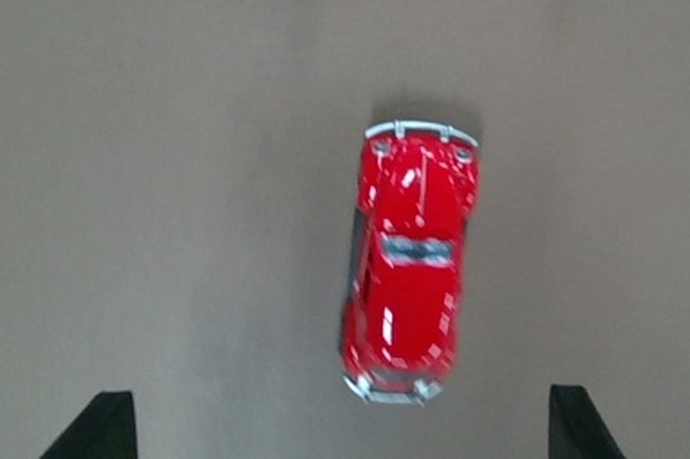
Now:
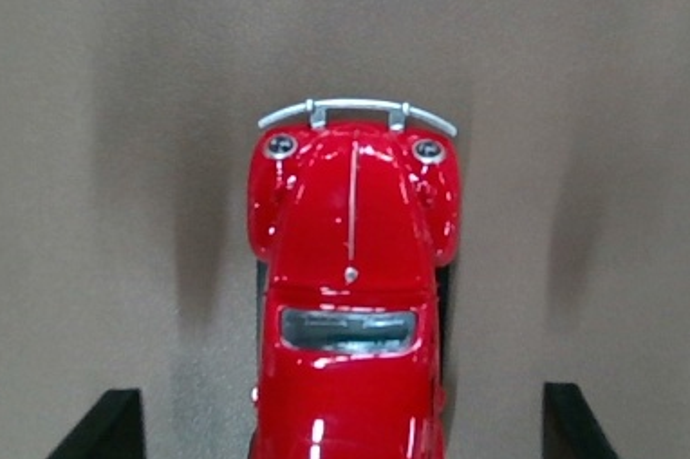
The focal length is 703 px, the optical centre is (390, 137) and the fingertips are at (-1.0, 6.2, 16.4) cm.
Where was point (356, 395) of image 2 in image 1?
[419, 285]
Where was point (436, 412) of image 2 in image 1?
[457, 302]
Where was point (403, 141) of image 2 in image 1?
[448, 148]
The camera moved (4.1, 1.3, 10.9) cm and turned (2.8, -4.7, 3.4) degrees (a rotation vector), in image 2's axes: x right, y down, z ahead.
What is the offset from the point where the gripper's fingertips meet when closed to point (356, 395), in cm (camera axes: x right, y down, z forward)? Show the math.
In image 1: (419, 285)
Lens distortion: small
Corrected for the turn = (419, 285) rotated by (-2.8, 4.7, -3.4) degrees = (488, 319)
Shift in x = 488 - 356 = 132 px
Pixels from centre = 488 - 390 = 98 px
Depth = (focal length * move right - pixels from centre * move ahead) / shift = (703 * 4.1 - 98 * 10.9) / 132 = (2882.3 - 1068.2) / 132 = 1814.1 / 132 = 13.7 cm
Right of the camera = (x - centre x) * depth / focal length = (356 - 390) * 13.7 / 703 = -0.7 cm
Down from the camera = (y - centre y) * depth / focal length = (395 - 137) * 13.7 / 703 = 5.0 cm
From the fingertips = (right, down, depth) - fingertips = (-0.7, 5.0, 13.7) - (-1.0, 6.2, 16.4) = (0.3, -1.2, -2.7) cm
Is that point where the fingertips would close? maybe
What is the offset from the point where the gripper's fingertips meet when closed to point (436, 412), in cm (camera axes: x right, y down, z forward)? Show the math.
In image 1: (457, 302)
Lens distortion: small
Corrected for the turn = (457, 302) rotated by (-2.8, 4.7, -3.4) degrees = (528, 335)
Shift in x = 528 - 436 = 92 px
Pixels from centre = 528 - 390 = 138 px
Depth = (focal length * move right - pixels from centre * move ahead) / shift = (703 * 4.1 - 138 * 10.9) / 92 = (2882.3 - 1504.2) / 92 = 1378.1 / 92 = 15.0 cm
Right of the camera = (x - centre x) * depth / focal length = (436 - 390) * 15.0 / 703 = 1.0 cm
Down from the camera = (y - centre y) * depth / focal length = (412 - 137) * 15.0 / 703 = 5.9 cm
From the fingertips = (right, down, depth) - fingertips = (1.0, 5.9, 15.0) - (-1.0, 6.2, 16.4) = (2.0, -0.3, -1.4) cm
Is that point where the fingertips would close? maybe
